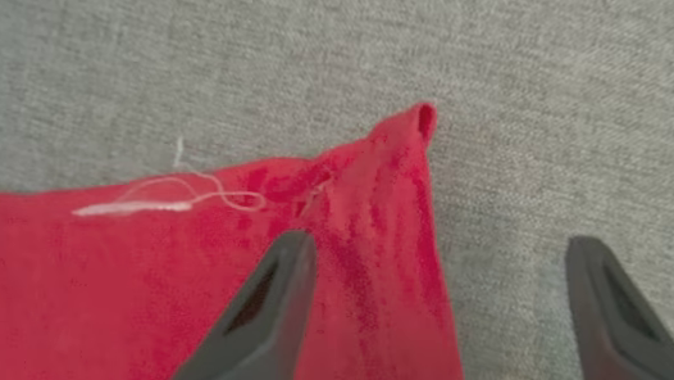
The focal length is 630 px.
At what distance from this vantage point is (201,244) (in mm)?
144

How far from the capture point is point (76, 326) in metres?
0.15

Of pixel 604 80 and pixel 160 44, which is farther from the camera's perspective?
pixel 160 44

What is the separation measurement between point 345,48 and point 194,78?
3.6cm

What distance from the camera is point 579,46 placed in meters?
0.13

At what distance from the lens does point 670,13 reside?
12.7 cm

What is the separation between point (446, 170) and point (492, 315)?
3.3 cm

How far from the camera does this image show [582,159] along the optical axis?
13.0 centimetres

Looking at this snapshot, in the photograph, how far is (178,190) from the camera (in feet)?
0.48

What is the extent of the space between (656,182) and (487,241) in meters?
0.04

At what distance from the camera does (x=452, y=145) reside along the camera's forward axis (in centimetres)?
13.5

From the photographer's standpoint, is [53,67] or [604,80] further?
[53,67]

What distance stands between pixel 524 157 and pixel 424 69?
29mm

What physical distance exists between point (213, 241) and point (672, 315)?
0.10 meters

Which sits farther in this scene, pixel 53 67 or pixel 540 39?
pixel 53 67

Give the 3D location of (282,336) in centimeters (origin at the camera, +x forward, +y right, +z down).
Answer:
(8.8, -0.7, 2.0)

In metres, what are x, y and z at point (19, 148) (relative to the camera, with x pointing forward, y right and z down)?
(0.158, -0.074, -0.010)

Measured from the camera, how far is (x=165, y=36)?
0.15 m

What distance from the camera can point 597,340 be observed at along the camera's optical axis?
0.08m

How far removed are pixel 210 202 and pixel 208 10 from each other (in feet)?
0.14

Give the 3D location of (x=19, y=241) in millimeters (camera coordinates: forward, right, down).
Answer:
(156, -74, 12)
